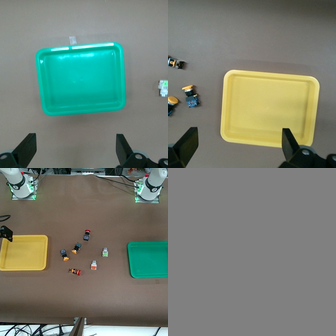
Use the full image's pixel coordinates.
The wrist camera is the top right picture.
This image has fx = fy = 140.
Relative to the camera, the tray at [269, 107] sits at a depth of 21.0 inches.
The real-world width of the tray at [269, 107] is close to 13.1 inches.
